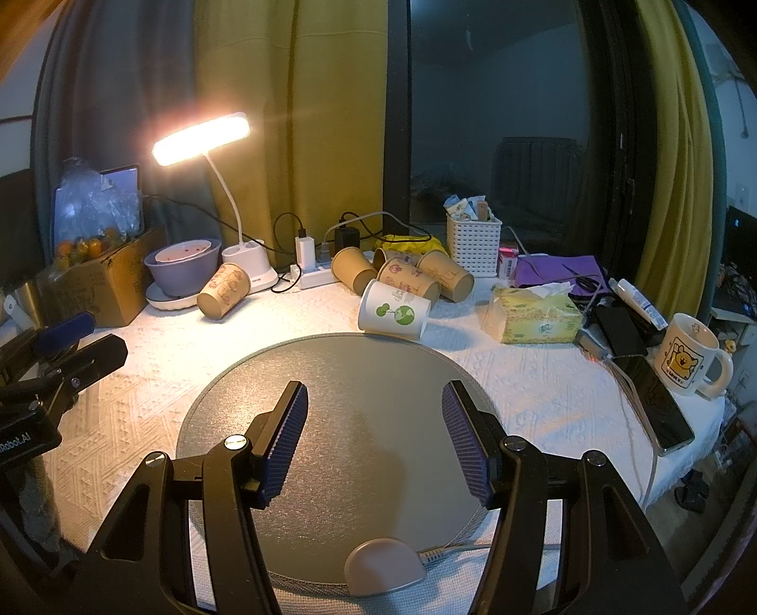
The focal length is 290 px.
### Which side of the image centre is crowded by the yellow tissue pack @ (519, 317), right or left?
right

### In a mirrored copy of the camera image, which side of the white cup @ (390, 310) would the yellow tissue pack appear on: left or right?
left

